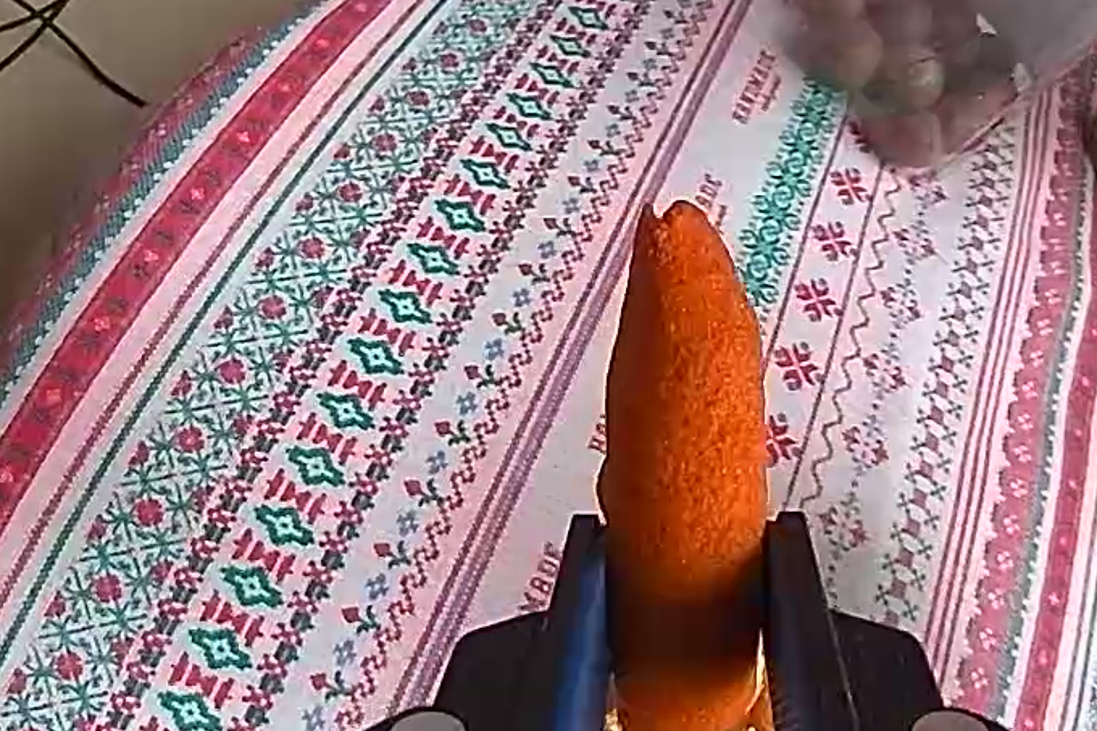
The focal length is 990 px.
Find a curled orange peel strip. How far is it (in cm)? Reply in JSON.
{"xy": [689, 481], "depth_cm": 11.1}
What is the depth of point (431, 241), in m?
0.28
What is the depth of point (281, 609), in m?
0.22
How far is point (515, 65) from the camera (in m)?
0.33
